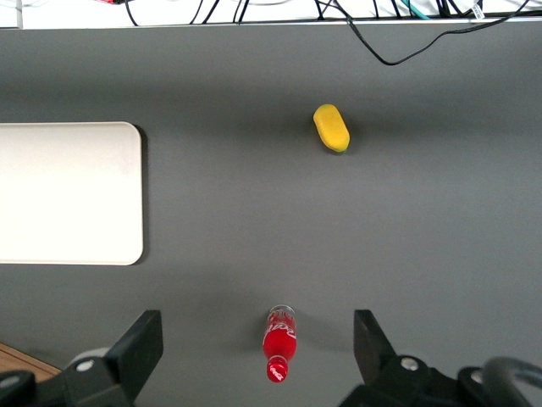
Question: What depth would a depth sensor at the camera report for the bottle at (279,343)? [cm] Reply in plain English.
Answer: Roughly 47.2 cm from the viewpoint.

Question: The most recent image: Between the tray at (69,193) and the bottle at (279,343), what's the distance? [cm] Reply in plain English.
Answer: About 48.1 cm.

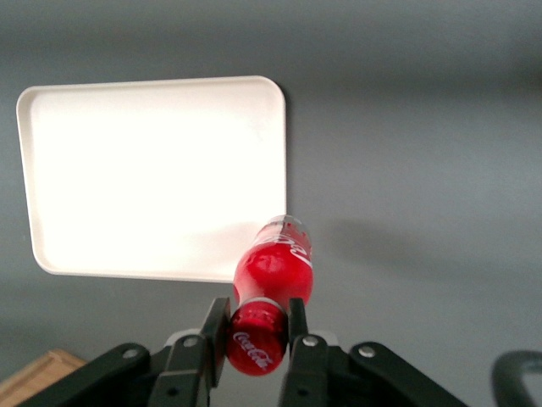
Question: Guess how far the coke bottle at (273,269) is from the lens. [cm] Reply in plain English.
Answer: It's 18.0 cm away.

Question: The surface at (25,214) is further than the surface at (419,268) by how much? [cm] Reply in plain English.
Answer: Depth difference is 6.5 cm.

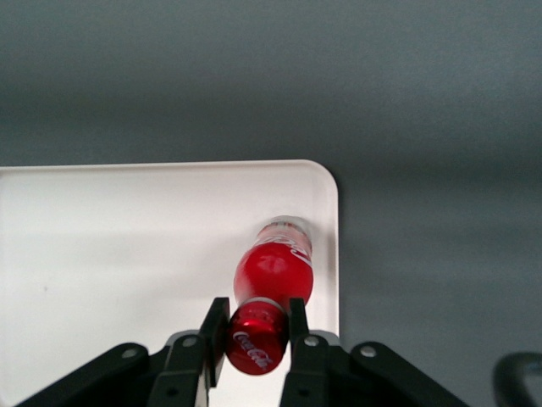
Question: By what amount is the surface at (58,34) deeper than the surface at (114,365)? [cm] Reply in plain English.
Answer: 23.8 cm behind.

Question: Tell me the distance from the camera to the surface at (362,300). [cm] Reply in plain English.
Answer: I'd say 32.9 cm.

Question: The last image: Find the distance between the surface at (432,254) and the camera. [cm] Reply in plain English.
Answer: Looks like 32.4 cm.

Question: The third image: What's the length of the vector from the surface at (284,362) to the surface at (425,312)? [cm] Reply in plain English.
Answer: I get 15.2 cm.

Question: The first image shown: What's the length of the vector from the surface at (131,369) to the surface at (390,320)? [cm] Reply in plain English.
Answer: 57.6 cm or so.

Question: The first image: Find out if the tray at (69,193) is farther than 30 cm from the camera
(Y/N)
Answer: Y

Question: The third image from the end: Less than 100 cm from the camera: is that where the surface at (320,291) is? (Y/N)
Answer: Y

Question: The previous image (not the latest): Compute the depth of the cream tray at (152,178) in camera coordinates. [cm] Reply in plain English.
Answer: The camera is 44.8 cm from the cream tray at (152,178).

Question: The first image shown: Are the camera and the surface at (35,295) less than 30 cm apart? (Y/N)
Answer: N

